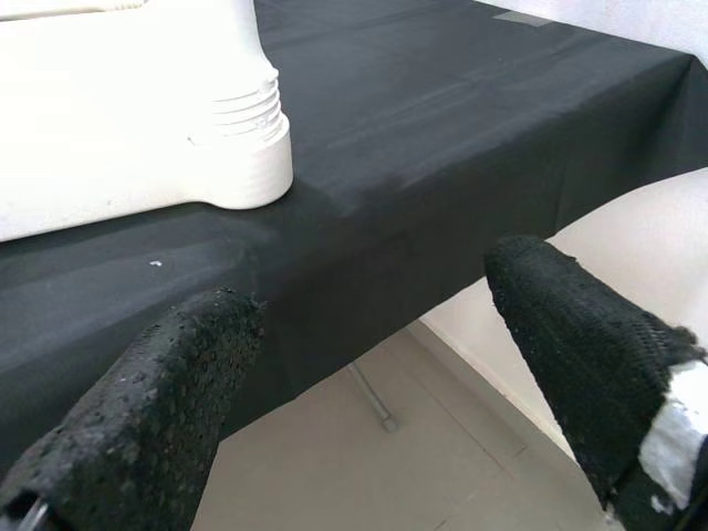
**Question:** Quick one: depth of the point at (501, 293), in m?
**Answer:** The distance from the camera to the point at (501, 293) is 0.093 m.

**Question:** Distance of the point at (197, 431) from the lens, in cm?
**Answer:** The range from the camera to the point at (197, 431) is 7.1 cm.

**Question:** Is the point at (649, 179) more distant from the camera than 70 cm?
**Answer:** No

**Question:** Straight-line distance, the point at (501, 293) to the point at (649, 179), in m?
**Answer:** Going straight from the point at (501, 293) to the point at (649, 179) covers 0.423 m.

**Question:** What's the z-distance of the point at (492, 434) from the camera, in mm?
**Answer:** Seen from the camera, the point at (492, 434) lies at a depth of 830 mm.

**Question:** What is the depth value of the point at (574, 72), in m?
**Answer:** The point at (574, 72) has a depth from the camera of 0.388 m.

